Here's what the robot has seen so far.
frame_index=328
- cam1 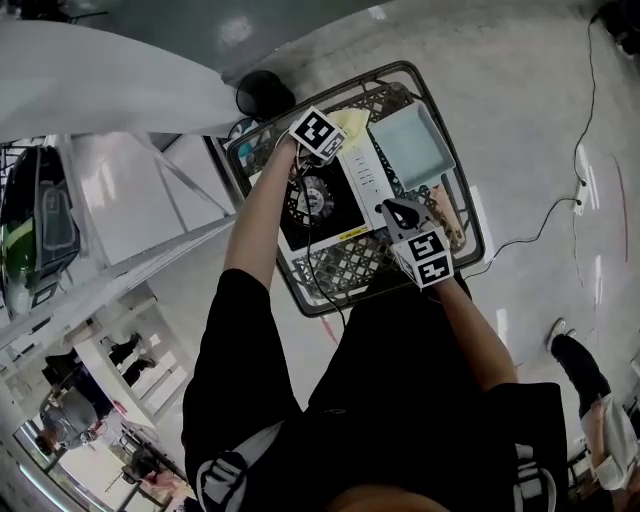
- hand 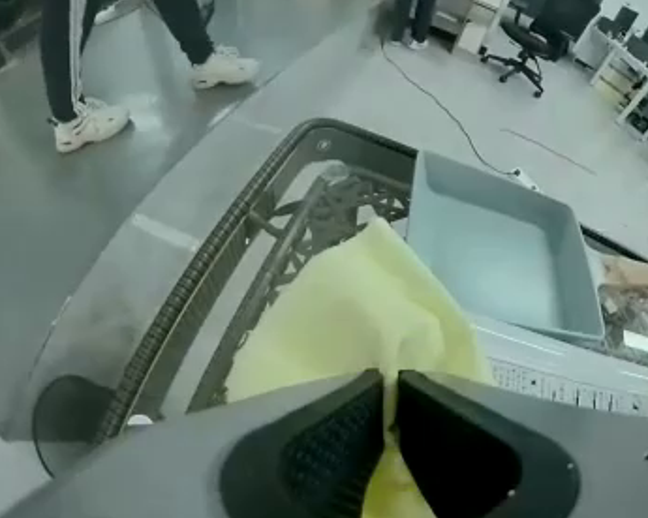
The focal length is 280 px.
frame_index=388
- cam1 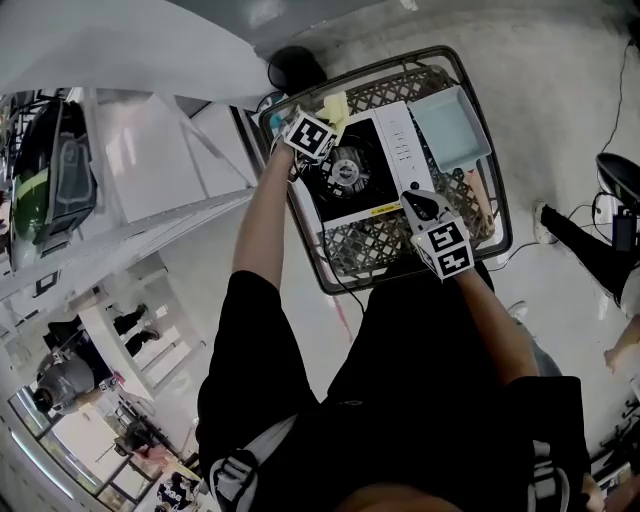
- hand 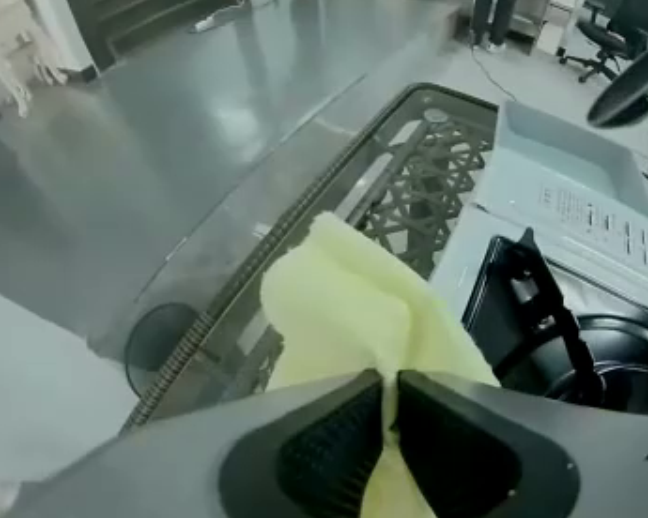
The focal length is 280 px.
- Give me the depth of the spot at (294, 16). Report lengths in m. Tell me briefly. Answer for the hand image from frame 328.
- The spot at (294, 16) sits about 1.53 metres away.
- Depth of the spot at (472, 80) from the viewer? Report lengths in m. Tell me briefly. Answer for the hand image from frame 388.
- That's 1.57 metres.
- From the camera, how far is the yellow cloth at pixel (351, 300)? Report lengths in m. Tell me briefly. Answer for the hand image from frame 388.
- Looks like 0.13 metres.
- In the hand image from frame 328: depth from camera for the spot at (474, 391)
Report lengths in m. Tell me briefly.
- Roughly 0.08 metres from the viewpoint.
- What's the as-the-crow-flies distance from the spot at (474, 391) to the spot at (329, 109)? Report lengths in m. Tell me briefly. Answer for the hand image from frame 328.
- That's roughly 1.64 metres.
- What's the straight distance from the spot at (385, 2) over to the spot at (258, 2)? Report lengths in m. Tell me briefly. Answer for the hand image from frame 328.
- Straight line: 1.11 metres.
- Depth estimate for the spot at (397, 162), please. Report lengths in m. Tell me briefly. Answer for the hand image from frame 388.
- Its depth is about 0.31 metres.
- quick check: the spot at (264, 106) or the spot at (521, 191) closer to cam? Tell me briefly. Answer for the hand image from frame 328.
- Closer: the spot at (521, 191)
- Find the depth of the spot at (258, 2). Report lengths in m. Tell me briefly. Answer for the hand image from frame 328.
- Its depth is about 1.62 metres.
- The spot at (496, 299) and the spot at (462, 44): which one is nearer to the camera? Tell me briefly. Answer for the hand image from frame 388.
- I'd say the spot at (496, 299).
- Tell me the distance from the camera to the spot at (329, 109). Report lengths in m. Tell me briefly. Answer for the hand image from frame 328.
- The camera is 1.46 metres from the spot at (329, 109).
